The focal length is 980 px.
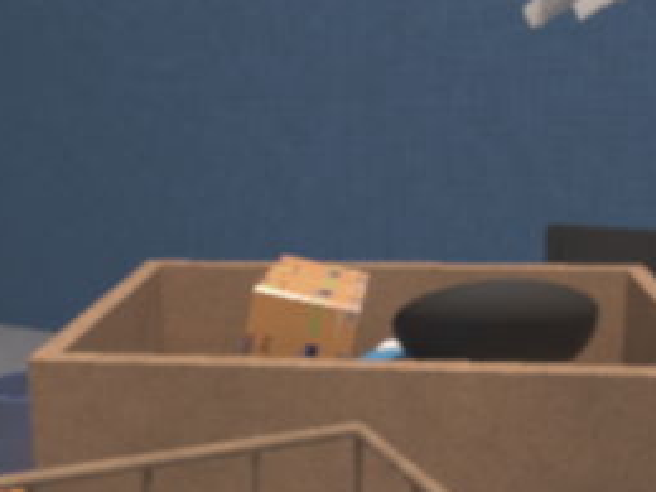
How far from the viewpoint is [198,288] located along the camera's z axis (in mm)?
771

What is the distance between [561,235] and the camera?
2.240 meters

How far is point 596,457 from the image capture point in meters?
0.514

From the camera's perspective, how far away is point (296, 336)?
1.839 feet

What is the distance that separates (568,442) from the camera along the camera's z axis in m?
0.514

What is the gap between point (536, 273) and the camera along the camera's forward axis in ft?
2.453

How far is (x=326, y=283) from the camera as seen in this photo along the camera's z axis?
2.020ft
